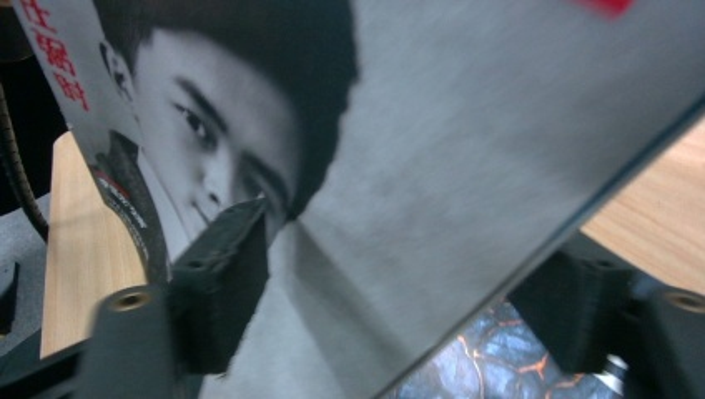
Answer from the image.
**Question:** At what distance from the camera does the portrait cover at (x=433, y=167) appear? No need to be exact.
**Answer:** Depth: 3 in.

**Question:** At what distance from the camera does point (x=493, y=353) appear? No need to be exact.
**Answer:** Depth: 6 in.

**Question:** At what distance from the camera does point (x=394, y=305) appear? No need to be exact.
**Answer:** Depth: 4 in.

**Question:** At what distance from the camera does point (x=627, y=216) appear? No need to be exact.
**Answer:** Depth: 8 in.

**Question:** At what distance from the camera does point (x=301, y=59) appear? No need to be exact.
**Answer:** Depth: 3 in.

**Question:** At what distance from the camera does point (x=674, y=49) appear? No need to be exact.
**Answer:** Depth: 2 in.

